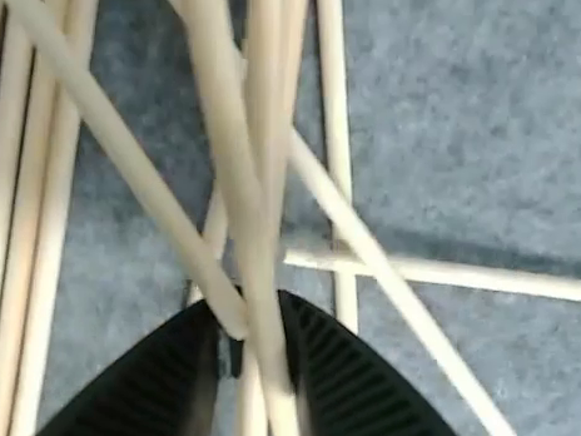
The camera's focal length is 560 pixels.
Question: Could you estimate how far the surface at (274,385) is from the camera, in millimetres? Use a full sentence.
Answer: Seen from the camera, the surface at (274,385) lies at a depth of 122 millimetres.

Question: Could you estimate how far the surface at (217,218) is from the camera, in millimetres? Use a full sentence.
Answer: Seen from the camera, the surface at (217,218) lies at a depth of 141 millimetres.

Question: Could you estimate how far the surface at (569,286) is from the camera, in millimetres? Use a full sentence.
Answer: Seen from the camera, the surface at (569,286) lies at a depth of 159 millimetres.

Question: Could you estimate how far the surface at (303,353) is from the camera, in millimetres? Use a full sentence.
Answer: Seen from the camera, the surface at (303,353) lies at a depth of 107 millimetres.

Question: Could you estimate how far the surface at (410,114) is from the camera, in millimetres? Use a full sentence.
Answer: Seen from the camera, the surface at (410,114) lies at a depth of 142 millimetres.

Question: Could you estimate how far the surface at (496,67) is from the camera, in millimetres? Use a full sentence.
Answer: Seen from the camera, the surface at (496,67) lies at a depth of 142 millimetres.

